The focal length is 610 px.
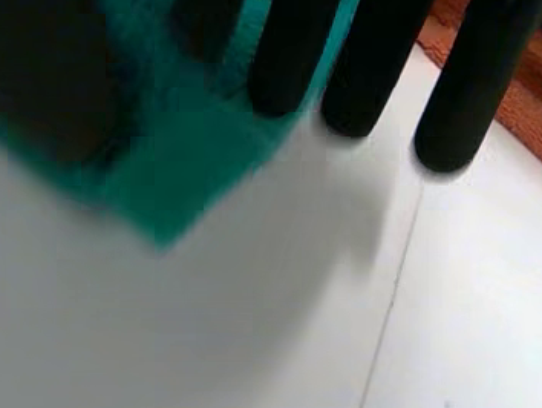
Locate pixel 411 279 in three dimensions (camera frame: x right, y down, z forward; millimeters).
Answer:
(40, 21, 174)

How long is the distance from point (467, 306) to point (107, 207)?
0.367ft

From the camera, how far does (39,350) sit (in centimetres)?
10.4

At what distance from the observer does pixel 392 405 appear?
0.144 metres

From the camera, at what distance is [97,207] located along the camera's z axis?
0.416 ft

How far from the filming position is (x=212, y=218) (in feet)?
0.473

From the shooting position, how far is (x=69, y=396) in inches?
4.04

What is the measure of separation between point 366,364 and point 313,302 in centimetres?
1.9

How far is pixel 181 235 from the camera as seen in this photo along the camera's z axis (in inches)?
5.35

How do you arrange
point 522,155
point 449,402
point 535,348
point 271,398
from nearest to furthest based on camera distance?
point 271,398
point 449,402
point 535,348
point 522,155

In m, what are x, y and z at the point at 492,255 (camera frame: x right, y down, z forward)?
(0.074, 0.017, 0.207)

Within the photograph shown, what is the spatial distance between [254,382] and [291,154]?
0.072 meters

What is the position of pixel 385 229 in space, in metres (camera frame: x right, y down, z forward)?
(0.034, 0.007, 0.181)

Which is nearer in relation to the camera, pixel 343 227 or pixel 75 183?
pixel 75 183

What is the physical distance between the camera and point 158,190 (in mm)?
136

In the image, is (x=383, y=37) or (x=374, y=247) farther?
(x=374, y=247)

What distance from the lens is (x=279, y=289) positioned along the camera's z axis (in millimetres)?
144

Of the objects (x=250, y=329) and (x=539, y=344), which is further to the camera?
(x=539, y=344)

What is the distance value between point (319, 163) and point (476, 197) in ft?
0.244

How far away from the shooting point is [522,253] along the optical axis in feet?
0.718

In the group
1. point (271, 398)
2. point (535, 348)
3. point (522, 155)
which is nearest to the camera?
point (271, 398)

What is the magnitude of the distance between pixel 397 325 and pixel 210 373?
6.0cm

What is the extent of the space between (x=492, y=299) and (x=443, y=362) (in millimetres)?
40
